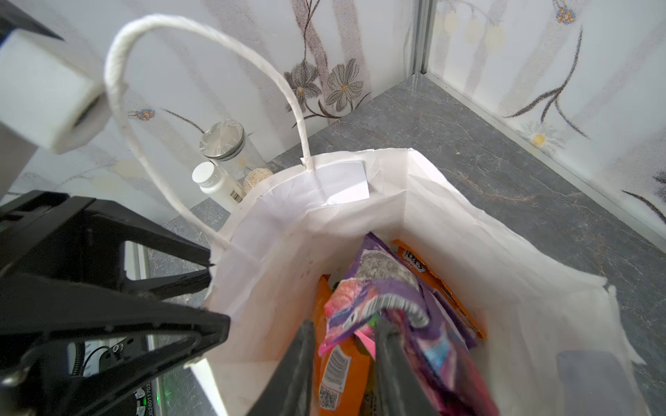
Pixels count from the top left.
Q1. Is the metal lid near <224, 144> to the right of the blurred purple-pink packet near <375, 299> or to the left of it, in the image?
(A) right
(B) left
A1. (B) left

Q2. Which way must the blurred purple-pink packet near <375, 299> move to reach the white bottle near <216, 184>, left or right?
(A) left
(B) right
A2. (A) left

Q3. depth relative to the camera, the metal lid near <224, 144> vs the blurred purple-pink packet near <375, 299>: farther or closer?
(A) closer
(B) farther
A3. (B) farther

Q4. Would carrying the blurred purple-pink packet near <375, 299> to the white bottle near <216, 184> move it farther from the camera or closer to the camera?
(A) closer
(B) farther
A4. (B) farther

